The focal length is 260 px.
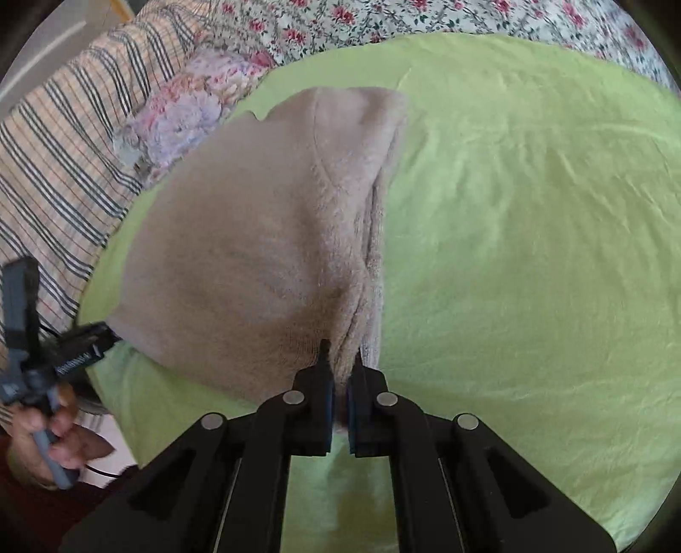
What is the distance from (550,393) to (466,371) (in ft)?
0.142

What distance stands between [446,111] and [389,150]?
0.138 m

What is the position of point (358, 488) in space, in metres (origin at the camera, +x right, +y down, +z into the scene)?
(0.010, 0.093, 0.091)

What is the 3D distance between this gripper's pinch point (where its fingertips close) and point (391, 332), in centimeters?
2.9

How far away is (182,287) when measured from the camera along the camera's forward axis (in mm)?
150

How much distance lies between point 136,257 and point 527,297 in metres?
0.272

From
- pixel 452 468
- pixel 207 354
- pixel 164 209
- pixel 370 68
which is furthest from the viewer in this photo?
pixel 370 68

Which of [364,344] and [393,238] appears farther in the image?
[393,238]

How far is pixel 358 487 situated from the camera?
0.301ft

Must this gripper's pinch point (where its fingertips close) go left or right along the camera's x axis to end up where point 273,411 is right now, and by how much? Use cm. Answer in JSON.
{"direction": "left", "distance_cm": 2.1}

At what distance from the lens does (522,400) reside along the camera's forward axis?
8.4 cm

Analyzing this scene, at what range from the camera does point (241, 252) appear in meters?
0.140

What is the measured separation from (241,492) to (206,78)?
738 millimetres

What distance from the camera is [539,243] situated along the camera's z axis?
0.394 feet

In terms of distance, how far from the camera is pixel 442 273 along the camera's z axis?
0.451ft

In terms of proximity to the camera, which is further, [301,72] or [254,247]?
[301,72]

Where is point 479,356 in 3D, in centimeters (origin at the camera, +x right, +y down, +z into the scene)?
(6.6, 3.5, 10.7)

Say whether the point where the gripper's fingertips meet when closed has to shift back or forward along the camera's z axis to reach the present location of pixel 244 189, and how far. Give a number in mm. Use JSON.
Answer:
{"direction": "forward", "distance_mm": 26}

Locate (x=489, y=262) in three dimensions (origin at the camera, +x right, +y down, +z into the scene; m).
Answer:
(0.085, -0.011, 0.130)

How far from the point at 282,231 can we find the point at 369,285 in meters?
0.054

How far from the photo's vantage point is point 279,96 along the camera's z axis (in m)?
0.400

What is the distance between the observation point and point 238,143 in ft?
0.632

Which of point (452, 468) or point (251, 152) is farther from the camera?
point (251, 152)

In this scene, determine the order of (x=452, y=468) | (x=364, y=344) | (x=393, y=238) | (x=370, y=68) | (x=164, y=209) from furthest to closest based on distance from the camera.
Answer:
(x=370, y=68) → (x=164, y=209) → (x=393, y=238) → (x=364, y=344) → (x=452, y=468)

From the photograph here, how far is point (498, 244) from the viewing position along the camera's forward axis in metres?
0.134

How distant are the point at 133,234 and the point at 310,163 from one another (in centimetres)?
41.6

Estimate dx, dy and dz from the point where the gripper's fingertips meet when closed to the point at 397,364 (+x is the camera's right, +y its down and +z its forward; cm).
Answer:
(2.8, 0.4, -0.8)
